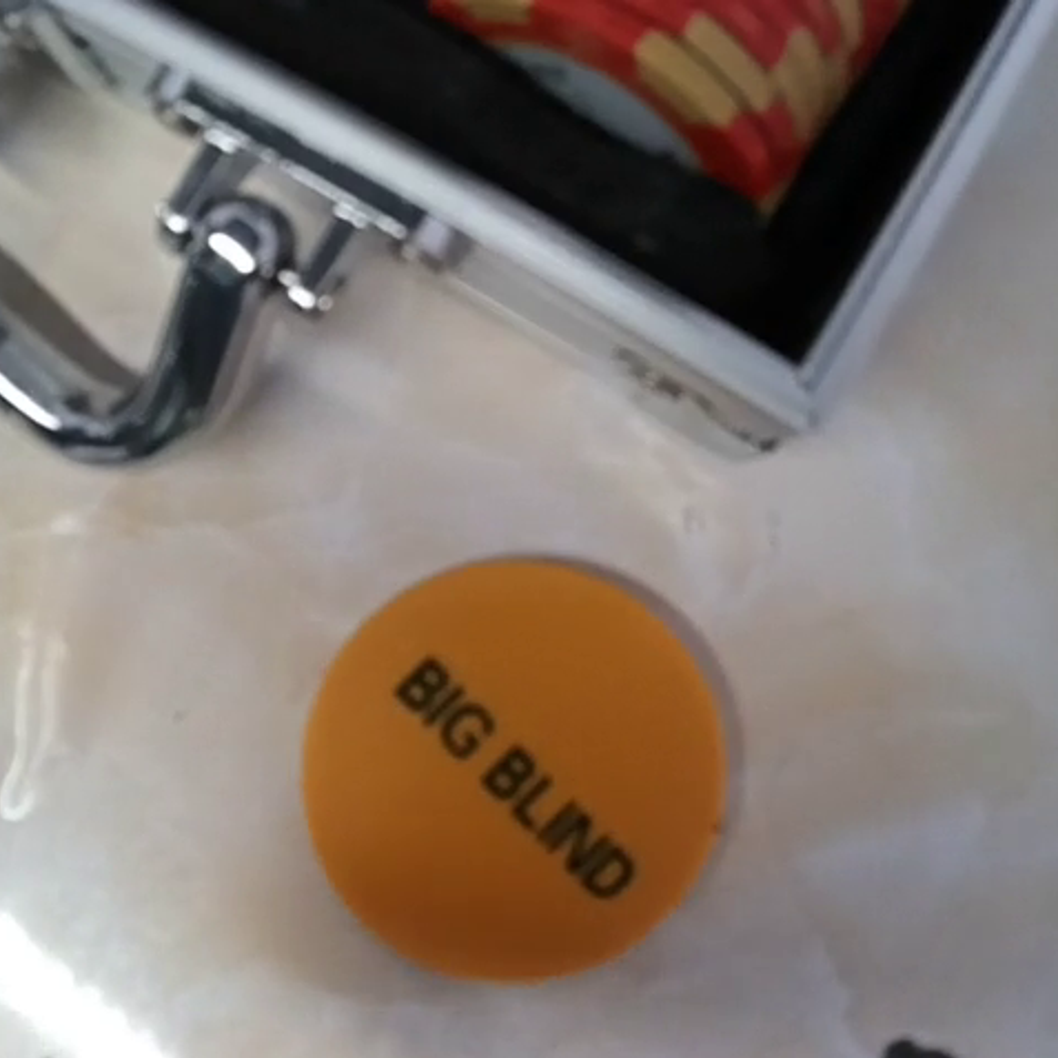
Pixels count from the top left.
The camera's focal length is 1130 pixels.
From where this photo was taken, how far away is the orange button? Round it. 13 cm
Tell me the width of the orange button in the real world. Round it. 5 cm
